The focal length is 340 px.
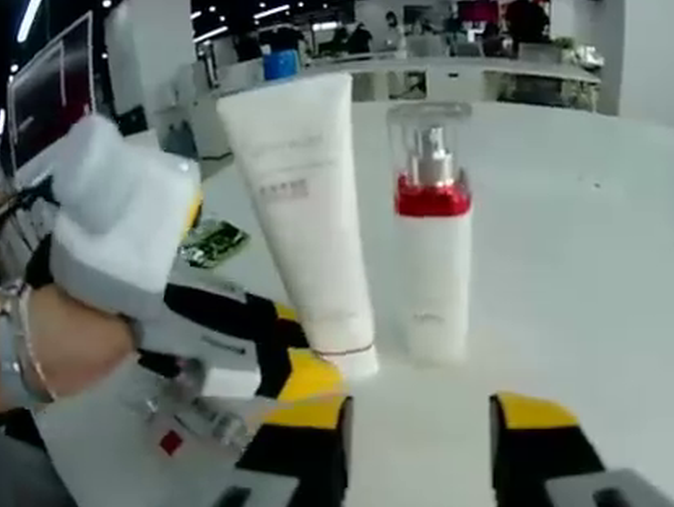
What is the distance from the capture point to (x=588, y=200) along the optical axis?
34.9cm

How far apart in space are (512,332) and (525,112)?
2.491ft

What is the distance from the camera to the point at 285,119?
0.426 feet

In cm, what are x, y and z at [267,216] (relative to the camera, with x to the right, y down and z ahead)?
(-3.3, -1.7, 15.6)

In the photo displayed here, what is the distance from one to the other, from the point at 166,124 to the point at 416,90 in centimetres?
327.0

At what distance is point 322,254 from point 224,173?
58.2 cm

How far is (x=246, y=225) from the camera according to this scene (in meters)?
0.457

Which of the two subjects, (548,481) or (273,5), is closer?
(548,481)

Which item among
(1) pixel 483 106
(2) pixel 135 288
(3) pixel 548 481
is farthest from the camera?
(1) pixel 483 106

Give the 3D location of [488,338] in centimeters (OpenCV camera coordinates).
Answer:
(11.0, 6.5, 22.9)

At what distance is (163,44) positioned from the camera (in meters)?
3.392

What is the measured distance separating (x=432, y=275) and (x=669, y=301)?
9.71 inches

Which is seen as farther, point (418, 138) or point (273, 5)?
point (273, 5)

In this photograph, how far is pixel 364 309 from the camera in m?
0.193

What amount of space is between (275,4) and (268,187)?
610.0 cm

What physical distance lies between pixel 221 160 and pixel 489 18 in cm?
374.8

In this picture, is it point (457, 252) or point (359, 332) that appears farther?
point (359, 332)

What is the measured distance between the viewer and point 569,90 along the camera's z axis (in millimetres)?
2081

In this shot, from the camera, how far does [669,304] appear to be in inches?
7.50

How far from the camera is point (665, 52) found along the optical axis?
3.686 ft

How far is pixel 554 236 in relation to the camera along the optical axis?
1.009 ft

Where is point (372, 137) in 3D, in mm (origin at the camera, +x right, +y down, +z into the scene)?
(69, -244, 686)

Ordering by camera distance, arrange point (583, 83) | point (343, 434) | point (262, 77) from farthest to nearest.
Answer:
point (262, 77)
point (583, 83)
point (343, 434)
